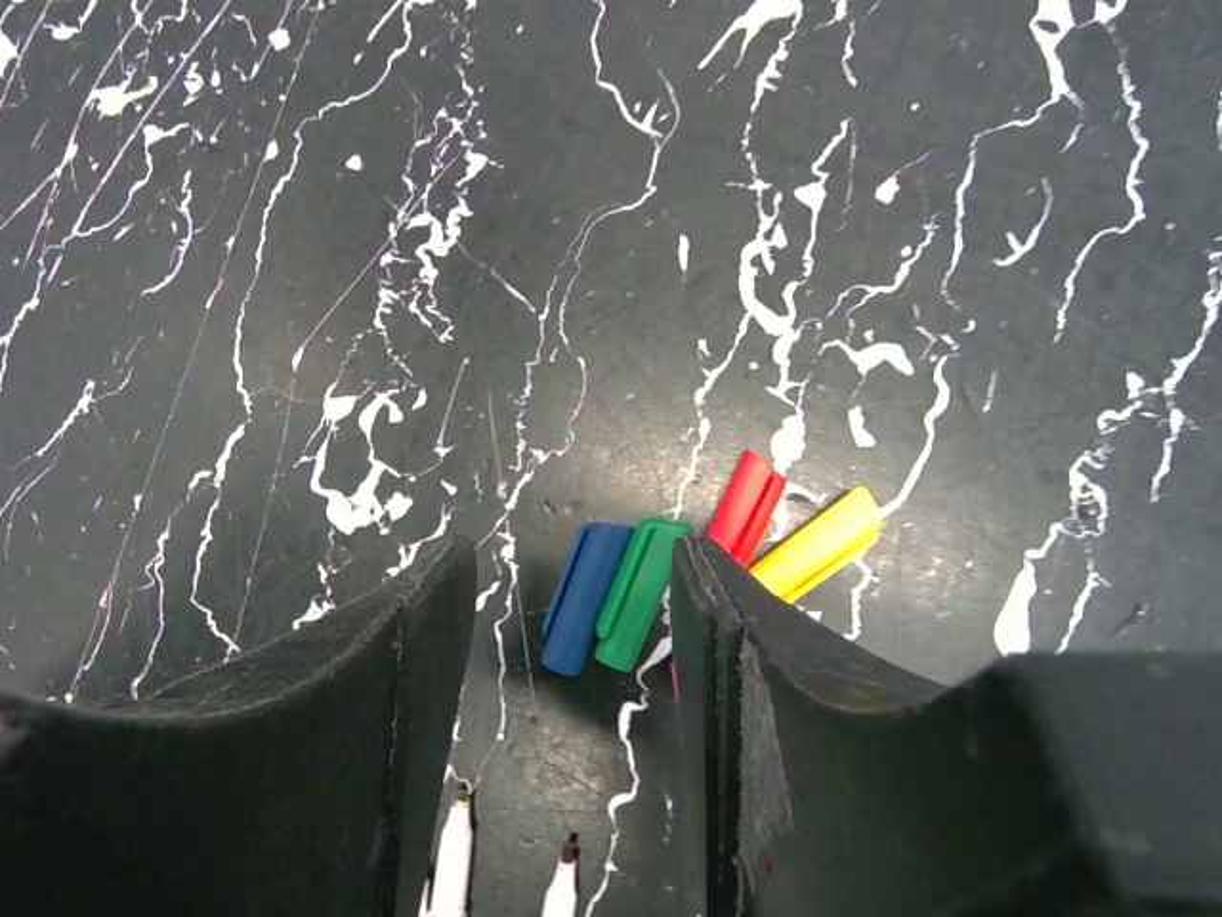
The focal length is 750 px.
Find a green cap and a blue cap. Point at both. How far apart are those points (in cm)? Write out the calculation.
Green cap: pixel (634, 600), depth ≈ 19.3 cm
Blue cap: pixel (596, 554), depth ≈ 20.0 cm
Offset across the image ≈ 1.5 cm
Depth offset = 20.0 − 19.3 = 0.7 cm
Straight-line distance = √(offset across the image² + depth offset²) = √(1.5² + 0.7²) = 1.7 cm
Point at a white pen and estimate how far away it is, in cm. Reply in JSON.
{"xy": [569, 851], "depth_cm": 19.8}
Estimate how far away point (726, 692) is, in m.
0.10
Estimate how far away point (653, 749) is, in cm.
19.9
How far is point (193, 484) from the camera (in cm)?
21.7
